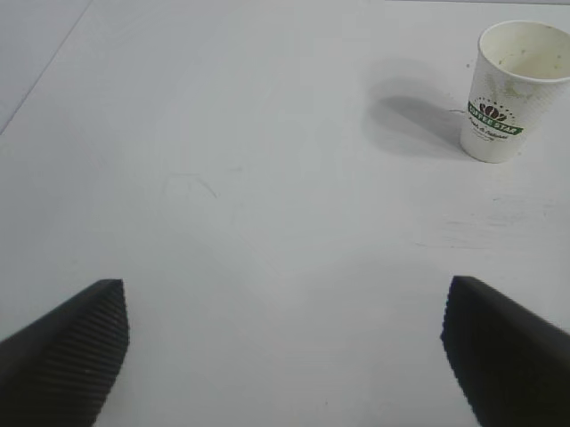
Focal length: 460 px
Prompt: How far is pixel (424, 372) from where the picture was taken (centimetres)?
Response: 35.3 cm

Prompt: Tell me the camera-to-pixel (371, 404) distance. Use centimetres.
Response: 34.0 cm

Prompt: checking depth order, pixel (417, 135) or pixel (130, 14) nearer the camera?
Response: pixel (417, 135)

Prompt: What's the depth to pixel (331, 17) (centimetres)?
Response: 63.2 cm

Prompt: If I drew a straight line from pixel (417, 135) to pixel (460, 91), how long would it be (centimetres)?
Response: 9.3 cm

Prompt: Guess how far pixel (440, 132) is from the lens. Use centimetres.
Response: 50.2 cm

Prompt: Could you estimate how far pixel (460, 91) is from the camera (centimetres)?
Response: 54.0 cm

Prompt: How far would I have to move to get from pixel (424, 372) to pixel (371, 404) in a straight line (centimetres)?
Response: 4.8 cm

